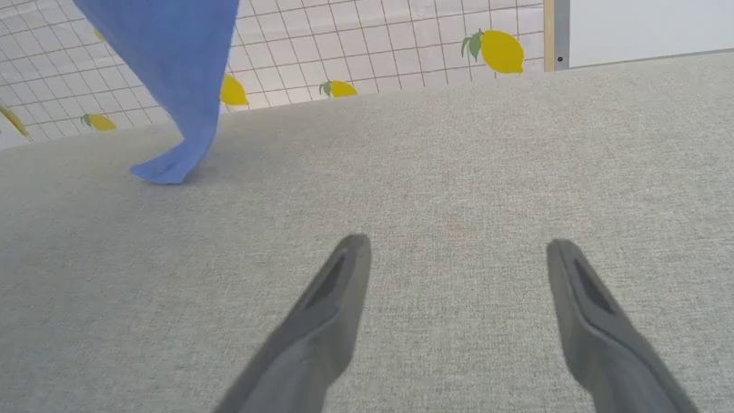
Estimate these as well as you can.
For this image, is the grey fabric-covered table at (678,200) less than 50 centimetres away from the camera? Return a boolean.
true
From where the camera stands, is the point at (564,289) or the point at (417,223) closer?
the point at (564,289)
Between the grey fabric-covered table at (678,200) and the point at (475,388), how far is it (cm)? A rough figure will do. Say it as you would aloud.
fifteen centimetres
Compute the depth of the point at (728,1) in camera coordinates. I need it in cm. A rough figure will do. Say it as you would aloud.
eighty-five centimetres
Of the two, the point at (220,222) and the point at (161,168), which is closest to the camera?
the point at (220,222)
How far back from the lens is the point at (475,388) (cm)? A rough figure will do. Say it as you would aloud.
sixteen centimetres
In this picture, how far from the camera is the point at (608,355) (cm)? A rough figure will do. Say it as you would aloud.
seven centimetres
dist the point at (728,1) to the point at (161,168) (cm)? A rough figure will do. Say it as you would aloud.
one hundred thirteen centimetres
